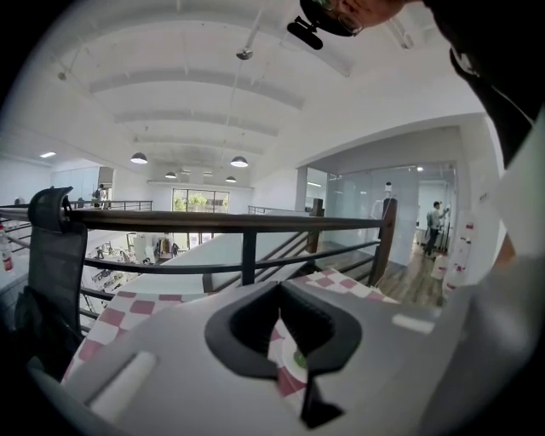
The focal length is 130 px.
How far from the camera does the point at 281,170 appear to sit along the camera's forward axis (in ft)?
12.622

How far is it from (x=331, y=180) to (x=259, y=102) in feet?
10.156

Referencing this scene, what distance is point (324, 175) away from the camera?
394.9 centimetres

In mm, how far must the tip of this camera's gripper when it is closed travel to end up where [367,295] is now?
564

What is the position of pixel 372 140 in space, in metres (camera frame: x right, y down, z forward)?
(1.422, -1.126, 1.430)

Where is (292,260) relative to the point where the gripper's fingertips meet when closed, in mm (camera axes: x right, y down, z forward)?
(88, 171, 553)

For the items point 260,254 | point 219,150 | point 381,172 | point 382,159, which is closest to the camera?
point 260,254

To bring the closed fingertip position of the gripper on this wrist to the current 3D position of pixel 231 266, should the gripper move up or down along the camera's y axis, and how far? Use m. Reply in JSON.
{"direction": "down", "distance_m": 0.158}

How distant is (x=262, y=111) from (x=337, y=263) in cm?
407.1

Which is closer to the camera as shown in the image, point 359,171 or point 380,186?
point 380,186

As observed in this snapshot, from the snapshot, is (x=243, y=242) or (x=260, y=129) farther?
(x=260, y=129)

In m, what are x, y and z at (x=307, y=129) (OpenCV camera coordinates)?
(0.736, -1.962, 2.472)

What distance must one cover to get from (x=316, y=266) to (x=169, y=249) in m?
5.608

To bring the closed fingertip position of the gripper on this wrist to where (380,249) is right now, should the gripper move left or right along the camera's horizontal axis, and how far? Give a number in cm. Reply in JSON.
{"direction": "right", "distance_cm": 118.0}

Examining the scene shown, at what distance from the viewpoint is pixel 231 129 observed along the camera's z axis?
10.718 feet

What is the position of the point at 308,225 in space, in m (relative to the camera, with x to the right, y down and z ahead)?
(0.175, 0.036, 0.647)

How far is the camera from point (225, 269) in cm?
50.7

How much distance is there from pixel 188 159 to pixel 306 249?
553.9cm

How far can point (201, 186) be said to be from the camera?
15.716ft

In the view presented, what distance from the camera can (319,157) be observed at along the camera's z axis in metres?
2.460

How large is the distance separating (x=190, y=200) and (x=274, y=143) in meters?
3.958

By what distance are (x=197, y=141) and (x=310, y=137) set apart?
144.65 inches

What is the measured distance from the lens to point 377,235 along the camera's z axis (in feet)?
4.088

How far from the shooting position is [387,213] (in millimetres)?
1226

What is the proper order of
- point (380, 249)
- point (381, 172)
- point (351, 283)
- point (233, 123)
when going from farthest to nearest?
point (233, 123)
point (381, 172)
point (380, 249)
point (351, 283)

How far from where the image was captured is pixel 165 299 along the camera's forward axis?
30.9 centimetres

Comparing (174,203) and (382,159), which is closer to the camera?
(382,159)
